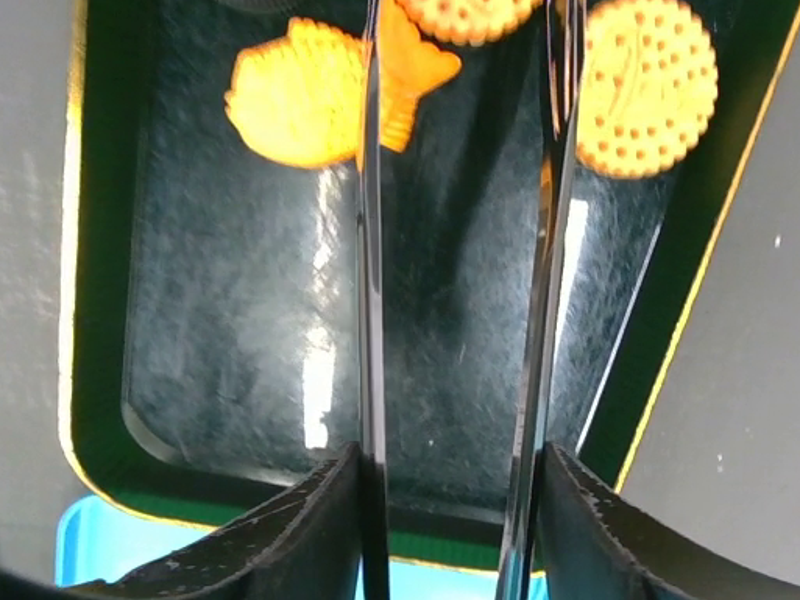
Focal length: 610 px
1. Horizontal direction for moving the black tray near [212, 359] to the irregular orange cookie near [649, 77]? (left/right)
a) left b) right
b
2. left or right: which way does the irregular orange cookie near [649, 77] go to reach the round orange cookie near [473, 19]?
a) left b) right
a
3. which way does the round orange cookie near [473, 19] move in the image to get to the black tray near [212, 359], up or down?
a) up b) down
b
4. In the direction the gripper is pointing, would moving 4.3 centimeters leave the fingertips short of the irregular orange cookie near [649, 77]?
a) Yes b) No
a
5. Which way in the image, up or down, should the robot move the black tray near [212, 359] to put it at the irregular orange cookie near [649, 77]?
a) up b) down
a
